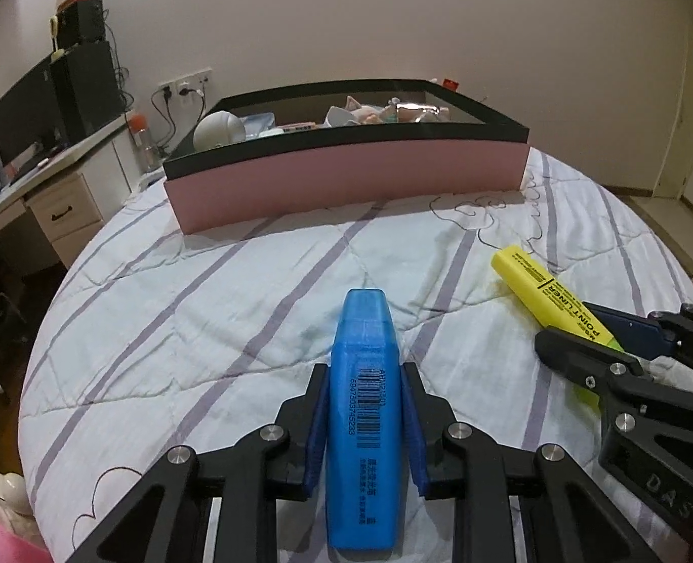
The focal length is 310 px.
Please report the distance between the lens and the point at column 168, row 144. Reply in plain English.
Answer: Around 111.8 cm.
How far does the blue highlighter located at column 364, row 425 sit from the point at column 309, row 326? Reply in plain English.
Answer: Roughly 5.9 cm in a straight line.
How far back from the lens is the blue highlighter located at column 364, row 425? Reply in plain English.
Answer: 9.4 cm from the camera.
Checking: how far is the point at column 168, row 144 from the point at column 194, row 504? Reply in plain English.
Answer: Just about 146.0 cm.
Find the depth of the point at column 309, row 326. Reply in plain English.
Answer: Around 14.1 cm.
Now find how far the point at column 314, row 29 is from the point at column 124, row 446. Reply in plain English.
Answer: roughly 136.3 cm
camera distance: the point at column 194, row 504 less than the point at column 314, row 29?
Answer: Yes.
